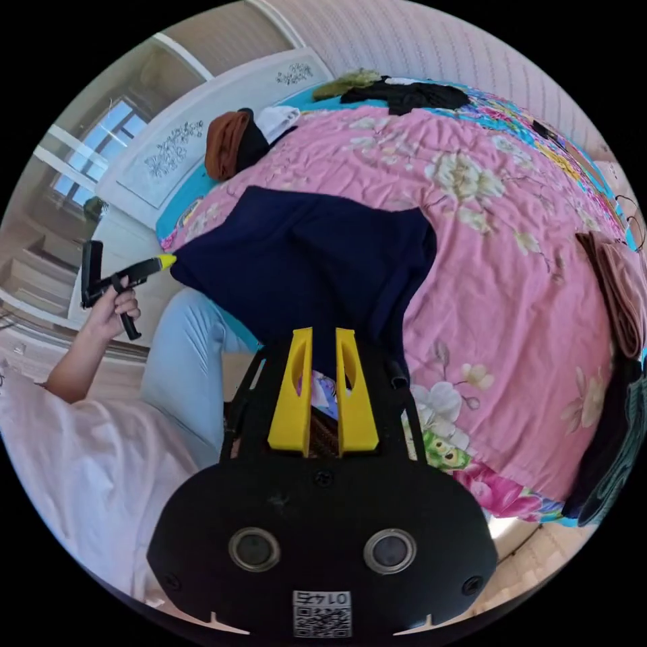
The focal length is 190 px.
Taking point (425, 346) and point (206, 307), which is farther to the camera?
point (206, 307)

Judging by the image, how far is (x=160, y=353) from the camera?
0.30 meters

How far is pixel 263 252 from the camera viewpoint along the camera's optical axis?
269mm

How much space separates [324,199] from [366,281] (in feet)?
0.55

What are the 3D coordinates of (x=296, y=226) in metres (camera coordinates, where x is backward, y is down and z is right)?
(-0.258, -0.158, -0.040)

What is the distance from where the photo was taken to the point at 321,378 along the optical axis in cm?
23.7

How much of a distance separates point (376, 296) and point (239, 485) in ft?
0.64

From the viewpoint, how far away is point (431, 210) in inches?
8.48

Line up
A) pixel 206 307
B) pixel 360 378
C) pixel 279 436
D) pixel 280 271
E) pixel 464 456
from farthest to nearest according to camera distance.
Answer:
pixel 206 307 → pixel 280 271 → pixel 464 456 → pixel 360 378 → pixel 279 436

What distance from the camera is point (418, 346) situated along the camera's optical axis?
18.7 centimetres

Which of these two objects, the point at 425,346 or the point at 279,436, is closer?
the point at 279,436

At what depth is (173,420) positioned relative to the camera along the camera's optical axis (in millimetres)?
240

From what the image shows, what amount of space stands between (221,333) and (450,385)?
1.417ft

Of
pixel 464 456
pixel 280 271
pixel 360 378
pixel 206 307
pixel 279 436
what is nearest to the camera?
pixel 279 436

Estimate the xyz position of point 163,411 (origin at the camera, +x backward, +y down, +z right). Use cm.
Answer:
(-24.2, 14.2, -28.1)

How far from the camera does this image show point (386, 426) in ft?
0.21

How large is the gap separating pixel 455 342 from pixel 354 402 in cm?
16.3

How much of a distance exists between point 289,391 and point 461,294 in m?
0.21

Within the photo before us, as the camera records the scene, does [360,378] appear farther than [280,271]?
No

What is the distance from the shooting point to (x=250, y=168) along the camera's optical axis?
43.1 centimetres

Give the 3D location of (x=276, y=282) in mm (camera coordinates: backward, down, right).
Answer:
(-254, -68, -65)

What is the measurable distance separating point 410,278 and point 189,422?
40.1 centimetres

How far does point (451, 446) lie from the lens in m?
0.16
